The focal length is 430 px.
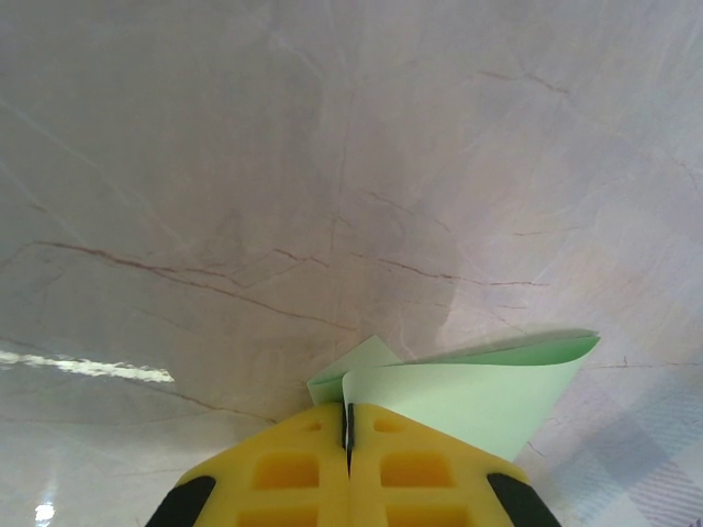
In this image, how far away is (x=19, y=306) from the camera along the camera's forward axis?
53 mm

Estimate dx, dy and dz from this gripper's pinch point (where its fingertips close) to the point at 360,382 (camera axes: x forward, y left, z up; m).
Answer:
(-0.004, -0.002, 0.011)

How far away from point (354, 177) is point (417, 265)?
2.2 cm

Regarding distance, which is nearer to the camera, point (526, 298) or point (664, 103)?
point (664, 103)

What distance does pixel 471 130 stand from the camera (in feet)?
0.202

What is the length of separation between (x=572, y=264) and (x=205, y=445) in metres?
0.084

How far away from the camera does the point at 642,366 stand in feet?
0.469

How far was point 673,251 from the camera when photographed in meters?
0.104

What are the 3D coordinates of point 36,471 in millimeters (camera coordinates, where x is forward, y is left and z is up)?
(72, 52, -35)

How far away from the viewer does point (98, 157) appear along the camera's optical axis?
0.046 m

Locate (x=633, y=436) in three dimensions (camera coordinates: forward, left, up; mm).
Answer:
(192, -130, -77)

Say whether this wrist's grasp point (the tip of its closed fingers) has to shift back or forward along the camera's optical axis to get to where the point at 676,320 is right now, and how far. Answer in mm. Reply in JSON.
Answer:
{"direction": "forward", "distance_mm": 37}

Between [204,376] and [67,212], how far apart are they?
0.115 ft

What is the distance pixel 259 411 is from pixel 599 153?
7.8cm

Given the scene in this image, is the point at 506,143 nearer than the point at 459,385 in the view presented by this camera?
Yes

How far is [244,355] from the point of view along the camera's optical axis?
73 mm

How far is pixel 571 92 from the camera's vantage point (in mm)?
64

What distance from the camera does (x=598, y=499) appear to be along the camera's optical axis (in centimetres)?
24.8

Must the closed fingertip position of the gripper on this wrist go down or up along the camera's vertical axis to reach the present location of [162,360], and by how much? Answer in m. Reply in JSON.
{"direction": "up", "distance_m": 0.020}

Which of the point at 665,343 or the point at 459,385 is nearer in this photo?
the point at 459,385

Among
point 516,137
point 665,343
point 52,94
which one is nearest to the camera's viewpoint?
point 52,94

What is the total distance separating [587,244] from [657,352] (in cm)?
8.2

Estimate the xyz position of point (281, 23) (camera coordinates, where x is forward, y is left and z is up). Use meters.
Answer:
(0.045, 0.007, 0.025)

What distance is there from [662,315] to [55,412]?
14.9cm

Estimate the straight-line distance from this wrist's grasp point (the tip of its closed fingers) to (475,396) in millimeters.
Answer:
35

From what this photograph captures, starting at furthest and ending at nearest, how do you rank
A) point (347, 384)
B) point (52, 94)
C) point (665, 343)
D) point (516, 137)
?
point (665, 343) > point (347, 384) > point (516, 137) > point (52, 94)

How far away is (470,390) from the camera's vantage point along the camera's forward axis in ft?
0.343
